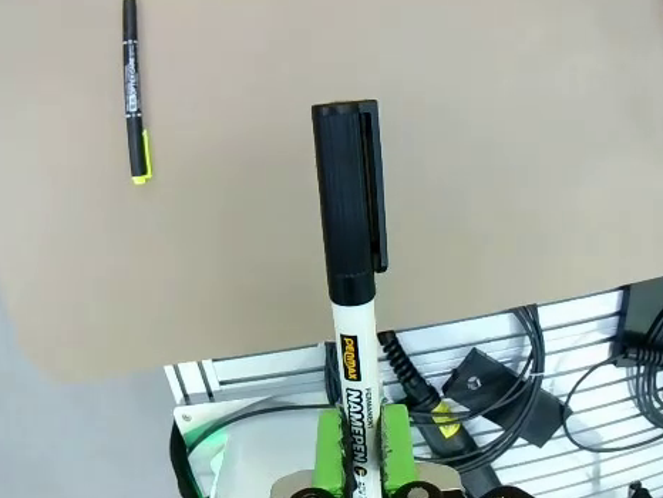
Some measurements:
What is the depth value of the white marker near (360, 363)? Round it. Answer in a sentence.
Seen from the camera, the white marker near (360, 363) lies at a depth of 0.13 m.

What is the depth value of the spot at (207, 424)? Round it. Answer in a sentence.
Seen from the camera, the spot at (207, 424) lies at a depth of 0.55 m.

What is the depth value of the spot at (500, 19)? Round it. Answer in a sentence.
Seen from the camera, the spot at (500, 19) lies at a depth of 0.31 m.

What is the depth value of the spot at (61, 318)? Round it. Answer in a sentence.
Seen from the camera, the spot at (61, 318) lies at a depth of 0.38 m.

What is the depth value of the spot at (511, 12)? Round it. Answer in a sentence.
Seen from the camera, the spot at (511, 12) lies at a depth of 0.31 m.

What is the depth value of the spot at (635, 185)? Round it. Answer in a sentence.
Seen from the camera, the spot at (635, 185) lies at a depth of 0.33 m.

